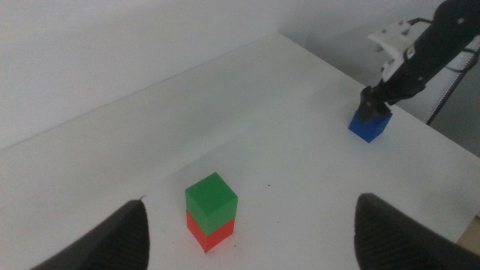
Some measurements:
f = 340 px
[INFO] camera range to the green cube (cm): 43.3
